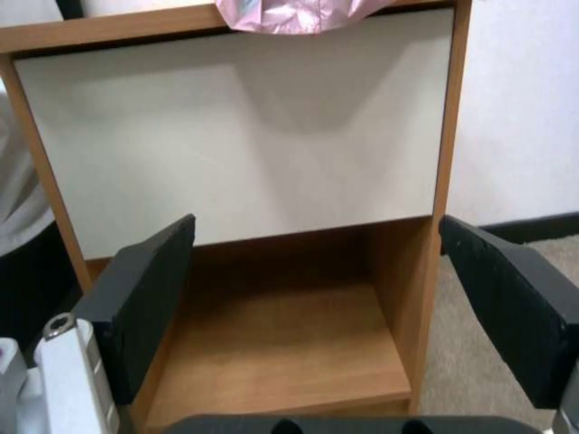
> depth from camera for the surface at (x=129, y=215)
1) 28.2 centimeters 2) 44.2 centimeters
1) 28.2 centimeters
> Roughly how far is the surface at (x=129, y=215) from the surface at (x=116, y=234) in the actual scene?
2.4 centimeters
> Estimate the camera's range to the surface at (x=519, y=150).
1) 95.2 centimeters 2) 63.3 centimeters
2) 63.3 centimeters
